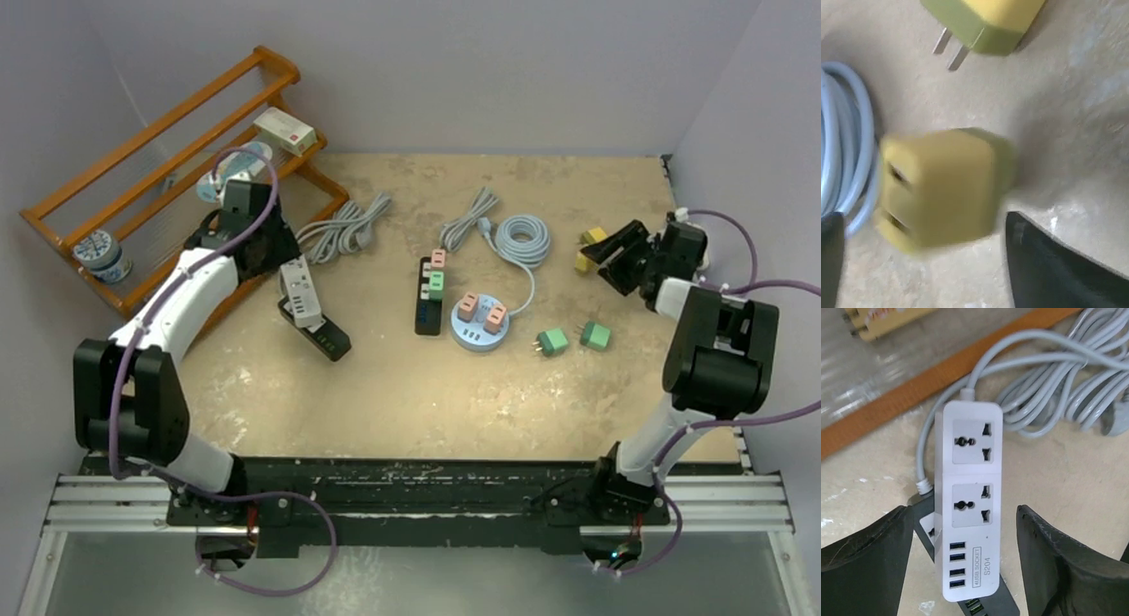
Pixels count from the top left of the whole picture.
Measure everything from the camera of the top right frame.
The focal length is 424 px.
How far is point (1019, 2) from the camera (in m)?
0.149
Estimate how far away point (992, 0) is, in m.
0.150
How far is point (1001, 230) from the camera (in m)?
0.197
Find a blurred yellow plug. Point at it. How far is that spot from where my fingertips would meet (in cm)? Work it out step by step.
Where the fingertips would meet: pixel (925, 219), depth ≈ 15.0 cm
Blurred yellow plug: pixel (941, 187), depth ≈ 14.7 cm
Forward = object depth − fingertip depth = 14.7 − 15.0 = -0.3 cm
Right of the fingertips ≈ 0.6 cm
Down from the fingertips ≈ -1.1 cm
Total distance = √(forward² + right² + down²) = √((-0.3)² + 0.6² + (-1.1)²) = 1.3 cm
